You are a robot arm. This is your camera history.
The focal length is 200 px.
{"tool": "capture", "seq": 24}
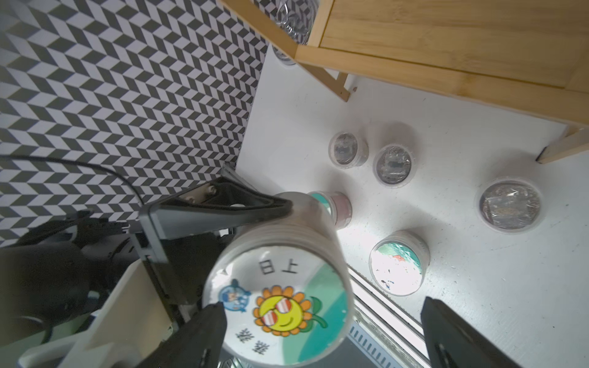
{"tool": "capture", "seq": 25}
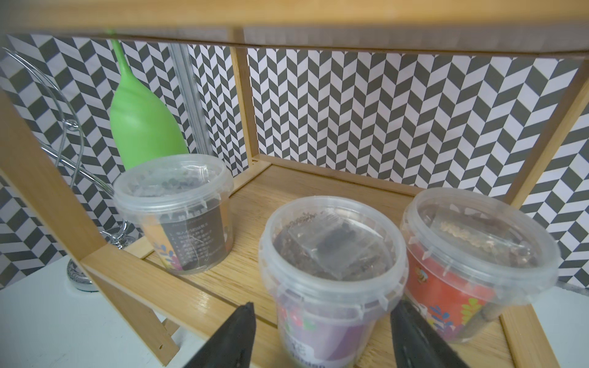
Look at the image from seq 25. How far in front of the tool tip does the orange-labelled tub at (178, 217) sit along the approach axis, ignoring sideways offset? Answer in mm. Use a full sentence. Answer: Looking down the gripper's axis, the fingertips are behind the orange-labelled tub at (178, 217) by 42 mm.
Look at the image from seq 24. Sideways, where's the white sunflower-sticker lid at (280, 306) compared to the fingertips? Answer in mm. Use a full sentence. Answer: The arm's lateral step to align the jaws with the white sunflower-sticker lid at (280, 306) is 19 mm left.
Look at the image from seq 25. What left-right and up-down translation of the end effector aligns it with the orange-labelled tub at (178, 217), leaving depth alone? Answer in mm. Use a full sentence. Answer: The horizontal and vertical correction to target the orange-labelled tub at (178, 217) is 81 mm left and 20 mm up.
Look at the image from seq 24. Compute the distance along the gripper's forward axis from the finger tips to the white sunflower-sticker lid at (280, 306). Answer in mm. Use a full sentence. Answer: The fingertips would come level with the white sunflower-sticker lid at (280, 306) after a forward move of 16 mm.
